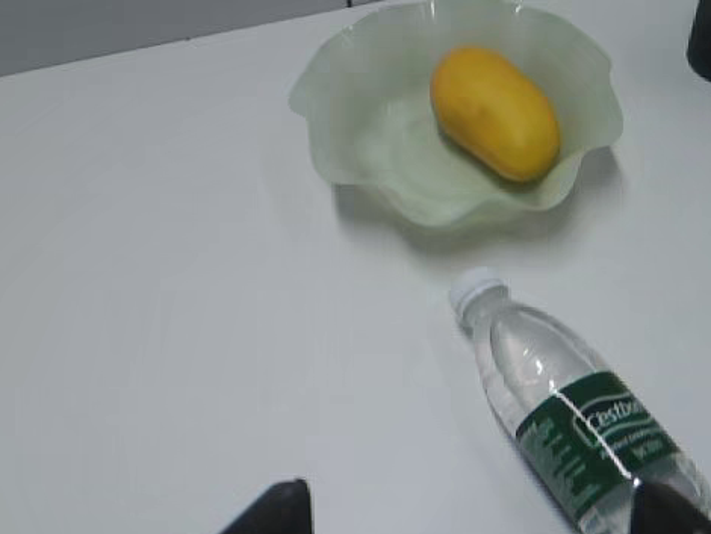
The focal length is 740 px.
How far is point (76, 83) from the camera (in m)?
0.578
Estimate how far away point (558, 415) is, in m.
0.354
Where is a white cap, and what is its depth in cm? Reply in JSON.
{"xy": [475, 280], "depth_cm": 41.3}
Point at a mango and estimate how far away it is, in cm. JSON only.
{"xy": [492, 112], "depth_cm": 46.9}
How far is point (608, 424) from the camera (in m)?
0.347
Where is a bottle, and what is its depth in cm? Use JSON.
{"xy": [587, 434], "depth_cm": 34.6}
